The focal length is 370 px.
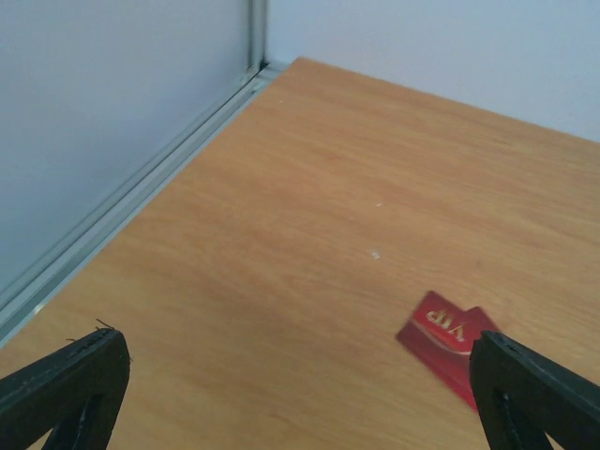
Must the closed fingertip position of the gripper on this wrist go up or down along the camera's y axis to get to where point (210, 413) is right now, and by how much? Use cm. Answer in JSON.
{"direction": "down", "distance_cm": 8.1}

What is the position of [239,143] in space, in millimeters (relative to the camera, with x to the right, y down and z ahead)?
(-62, -84, 394)

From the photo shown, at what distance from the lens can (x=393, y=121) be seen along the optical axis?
450mm

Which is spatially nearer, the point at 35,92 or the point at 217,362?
the point at 217,362

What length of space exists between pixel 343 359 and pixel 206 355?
3.61 inches

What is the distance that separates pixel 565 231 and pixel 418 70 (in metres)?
0.273

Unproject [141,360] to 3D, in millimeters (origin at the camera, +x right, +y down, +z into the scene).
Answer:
(-101, 89, 236)

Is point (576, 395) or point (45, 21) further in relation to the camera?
point (45, 21)

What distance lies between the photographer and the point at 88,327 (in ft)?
0.810

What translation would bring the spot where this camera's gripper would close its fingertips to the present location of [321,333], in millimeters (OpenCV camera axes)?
(16, 45, 164)

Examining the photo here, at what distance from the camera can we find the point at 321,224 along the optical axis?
1.074 ft

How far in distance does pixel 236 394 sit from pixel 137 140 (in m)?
0.284

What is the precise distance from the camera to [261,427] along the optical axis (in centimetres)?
21.7

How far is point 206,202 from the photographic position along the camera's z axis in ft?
1.094

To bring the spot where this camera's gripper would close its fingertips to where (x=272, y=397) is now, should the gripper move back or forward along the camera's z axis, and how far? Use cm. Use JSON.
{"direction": "forward", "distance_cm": 13.3}

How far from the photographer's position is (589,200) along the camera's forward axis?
0.385 m

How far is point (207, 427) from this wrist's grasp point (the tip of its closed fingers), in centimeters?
15.6

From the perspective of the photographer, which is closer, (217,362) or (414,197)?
(217,362)

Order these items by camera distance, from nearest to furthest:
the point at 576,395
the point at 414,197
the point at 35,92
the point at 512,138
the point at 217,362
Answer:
the point at 576,395 < the point at 217,362 < the point at 35,92 < the point at 414,197 < the point at 512,138

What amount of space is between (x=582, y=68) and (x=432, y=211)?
0.269 meters

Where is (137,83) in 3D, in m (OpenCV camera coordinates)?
(-0.158, -0.137, 0.360)

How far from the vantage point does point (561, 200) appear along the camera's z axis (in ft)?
1.249

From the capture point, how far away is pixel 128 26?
0.325 m

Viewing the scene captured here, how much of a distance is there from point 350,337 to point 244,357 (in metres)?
0.075

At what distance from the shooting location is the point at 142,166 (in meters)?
0.403

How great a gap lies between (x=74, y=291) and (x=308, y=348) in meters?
0.174

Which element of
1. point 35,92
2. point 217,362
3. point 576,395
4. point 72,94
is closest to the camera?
point 576,395
